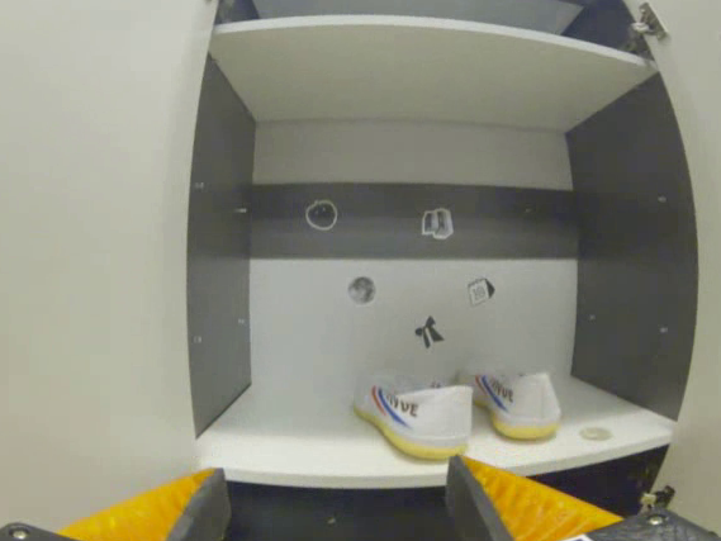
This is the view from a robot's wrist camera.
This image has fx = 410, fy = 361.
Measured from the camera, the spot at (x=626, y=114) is 41.6 centimetres away.
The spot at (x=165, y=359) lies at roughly 26.8 centimetres from the camera.
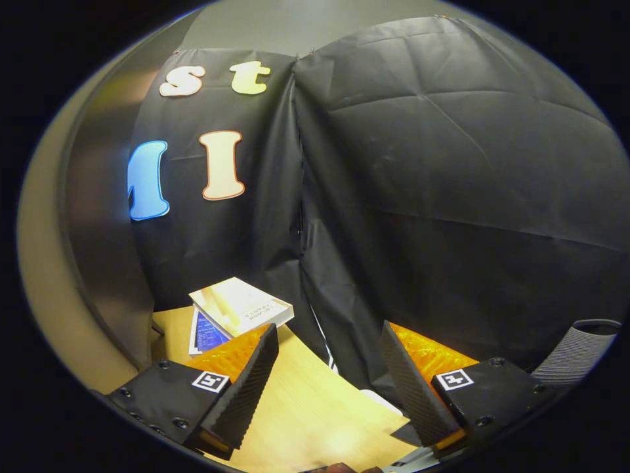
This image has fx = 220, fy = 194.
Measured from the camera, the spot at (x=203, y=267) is 66.2 centimetres away.
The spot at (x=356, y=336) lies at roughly 70.3 centimetres from the camera.
